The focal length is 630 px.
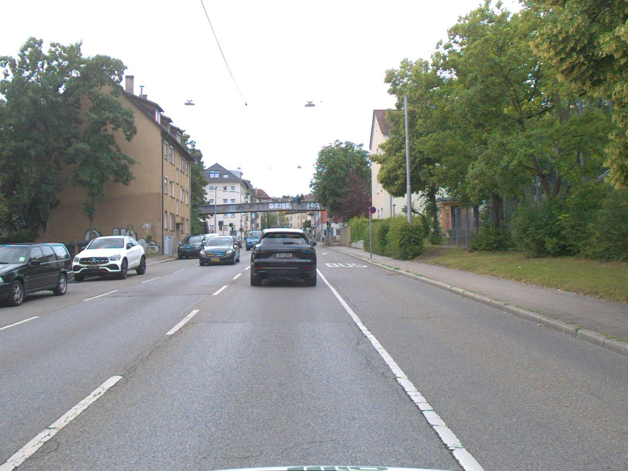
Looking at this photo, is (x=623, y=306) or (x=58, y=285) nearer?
(x=623, y=306)

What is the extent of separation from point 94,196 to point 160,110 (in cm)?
1144

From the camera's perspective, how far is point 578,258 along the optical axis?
2105cm

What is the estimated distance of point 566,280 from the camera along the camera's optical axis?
15826 millimetres

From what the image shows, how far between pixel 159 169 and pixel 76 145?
24.5 feet

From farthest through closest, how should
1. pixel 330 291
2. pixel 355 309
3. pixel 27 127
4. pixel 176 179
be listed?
pixel 176 179 → pixel 27 127 → pixel 330 291 → pixel 355 309

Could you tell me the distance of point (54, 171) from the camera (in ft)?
168

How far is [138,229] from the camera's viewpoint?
51.4 m

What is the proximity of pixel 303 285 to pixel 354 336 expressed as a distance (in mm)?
9164

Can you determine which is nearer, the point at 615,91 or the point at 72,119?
the point at 615,91

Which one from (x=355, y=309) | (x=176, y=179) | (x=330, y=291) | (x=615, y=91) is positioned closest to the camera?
(x=615, y=91)

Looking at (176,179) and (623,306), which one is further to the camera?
(176,179)

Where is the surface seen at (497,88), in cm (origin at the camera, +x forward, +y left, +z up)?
(2387, -687, 525)

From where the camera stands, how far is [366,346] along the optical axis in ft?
28.9

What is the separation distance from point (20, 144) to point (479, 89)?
3499cm

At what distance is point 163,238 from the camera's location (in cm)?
5192

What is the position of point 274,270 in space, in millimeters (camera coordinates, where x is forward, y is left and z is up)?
(17672, 1100, -935)

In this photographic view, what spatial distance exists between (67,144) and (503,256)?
116 feet

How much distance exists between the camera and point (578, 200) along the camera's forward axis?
20.9 meters

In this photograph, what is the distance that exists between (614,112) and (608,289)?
4.53m

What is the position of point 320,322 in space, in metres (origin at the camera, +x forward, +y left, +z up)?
(11.31, -0.11, -1.48)

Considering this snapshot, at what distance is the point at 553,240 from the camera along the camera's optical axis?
22365 mm

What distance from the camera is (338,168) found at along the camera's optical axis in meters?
75.2
